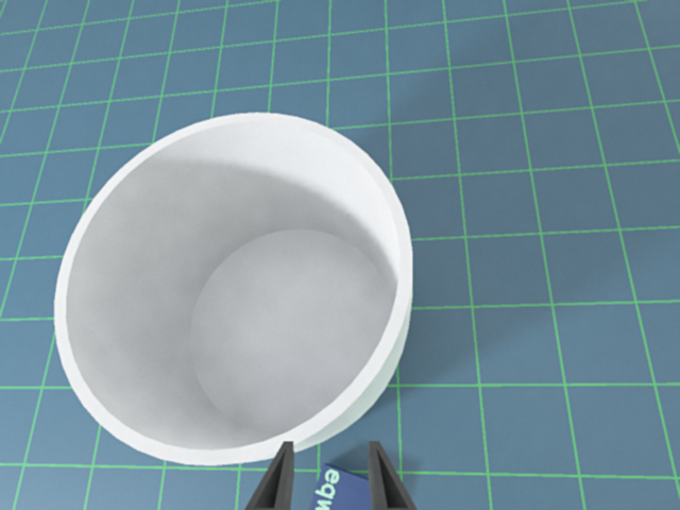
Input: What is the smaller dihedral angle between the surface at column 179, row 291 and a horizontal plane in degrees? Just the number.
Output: 84
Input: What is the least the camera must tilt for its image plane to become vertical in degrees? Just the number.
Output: 67
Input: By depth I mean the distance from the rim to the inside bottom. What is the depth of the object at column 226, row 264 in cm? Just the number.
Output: 9
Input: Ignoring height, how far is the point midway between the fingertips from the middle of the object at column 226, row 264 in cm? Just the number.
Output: 7
